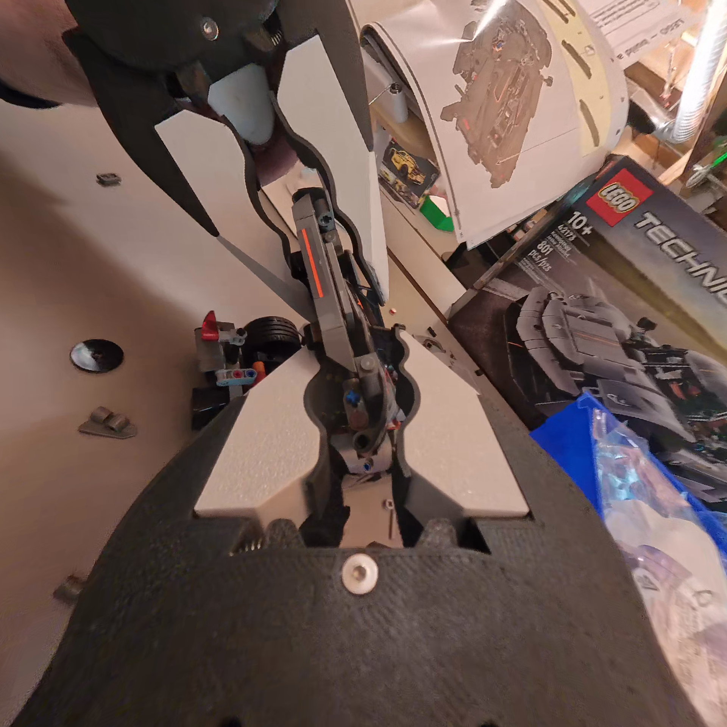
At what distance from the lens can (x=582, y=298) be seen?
352 millimetres

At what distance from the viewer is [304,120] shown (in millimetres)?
119

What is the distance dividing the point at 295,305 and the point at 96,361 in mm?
134

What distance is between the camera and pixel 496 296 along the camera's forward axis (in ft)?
1.368

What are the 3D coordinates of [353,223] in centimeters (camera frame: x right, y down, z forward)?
(-0.4, -6.2, 13.4)

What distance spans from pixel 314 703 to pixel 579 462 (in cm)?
27.9

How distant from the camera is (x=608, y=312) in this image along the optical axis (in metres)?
0.339

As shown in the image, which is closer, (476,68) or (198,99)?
(198,99)

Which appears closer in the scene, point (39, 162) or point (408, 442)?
point (408, 442)

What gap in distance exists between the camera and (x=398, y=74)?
28.8 centimetres

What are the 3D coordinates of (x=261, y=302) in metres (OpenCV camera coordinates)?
(-0.095, -0.057, 0.284)

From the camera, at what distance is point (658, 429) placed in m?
0.330

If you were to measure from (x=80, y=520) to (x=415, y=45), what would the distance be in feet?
1.365

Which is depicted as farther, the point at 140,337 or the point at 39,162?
the point at 39,162

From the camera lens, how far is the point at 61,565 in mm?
130

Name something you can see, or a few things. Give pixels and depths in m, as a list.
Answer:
- grey wedge [108, 423]: 0.163 m
- open instruction booklet [492, 98]: 0.277 m
- black disc [96, 356]: 0.182 m
- table [163, 303]: 0.228 m
- Lego set box [609, 314]: 0.339 m

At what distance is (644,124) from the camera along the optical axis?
378.5 centimetres

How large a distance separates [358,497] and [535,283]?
1.101 feet
